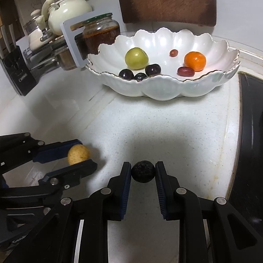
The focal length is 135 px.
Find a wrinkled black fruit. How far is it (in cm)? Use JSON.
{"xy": [143, 171], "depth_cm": 11.3}
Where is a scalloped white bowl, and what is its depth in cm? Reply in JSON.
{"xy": [163, 90], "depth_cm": 14.5}
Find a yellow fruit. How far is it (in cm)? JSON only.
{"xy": [78, 154], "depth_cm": 11.8}
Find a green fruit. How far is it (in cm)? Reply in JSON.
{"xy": [136, 58], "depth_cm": 23.5}
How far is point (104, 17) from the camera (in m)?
0.23
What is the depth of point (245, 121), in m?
0.15
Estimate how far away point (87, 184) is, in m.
0.14
